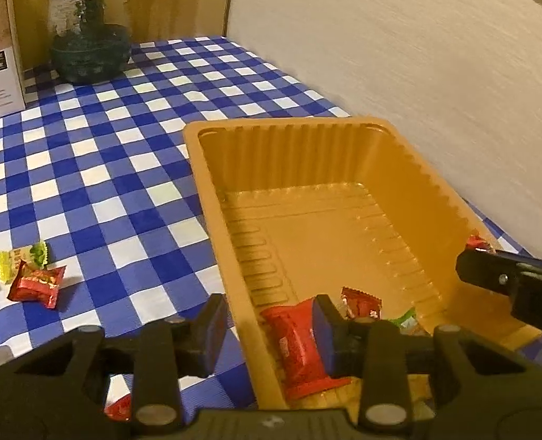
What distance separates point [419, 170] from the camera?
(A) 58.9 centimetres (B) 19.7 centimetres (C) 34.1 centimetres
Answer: C
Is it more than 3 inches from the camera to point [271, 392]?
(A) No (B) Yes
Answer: B
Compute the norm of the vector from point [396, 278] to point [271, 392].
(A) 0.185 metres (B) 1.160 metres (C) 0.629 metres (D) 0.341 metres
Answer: A
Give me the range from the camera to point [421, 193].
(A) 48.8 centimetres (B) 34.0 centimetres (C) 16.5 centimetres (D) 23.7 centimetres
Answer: B
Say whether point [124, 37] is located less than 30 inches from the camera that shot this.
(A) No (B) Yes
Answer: B
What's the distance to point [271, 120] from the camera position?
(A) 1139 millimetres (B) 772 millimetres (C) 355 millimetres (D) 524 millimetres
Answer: C
